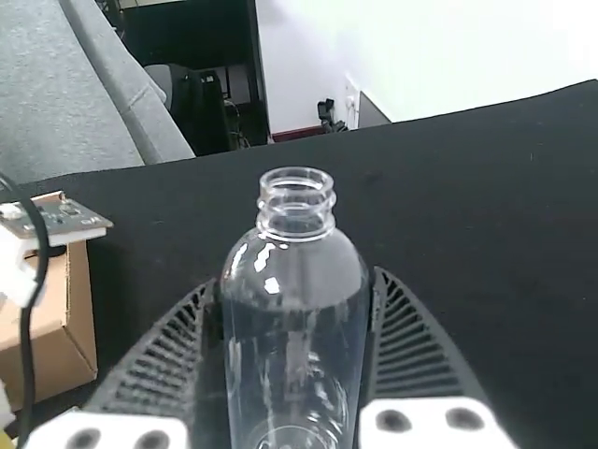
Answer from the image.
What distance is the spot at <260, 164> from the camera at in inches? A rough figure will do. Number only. 17
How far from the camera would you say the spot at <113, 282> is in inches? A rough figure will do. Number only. 13
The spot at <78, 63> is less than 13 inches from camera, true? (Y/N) N
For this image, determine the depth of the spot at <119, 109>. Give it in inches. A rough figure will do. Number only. 25
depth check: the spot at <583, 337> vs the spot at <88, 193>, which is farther spot at <88, 193>
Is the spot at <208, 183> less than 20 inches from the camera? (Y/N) Y
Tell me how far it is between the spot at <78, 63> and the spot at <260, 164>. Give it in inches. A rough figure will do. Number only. 14
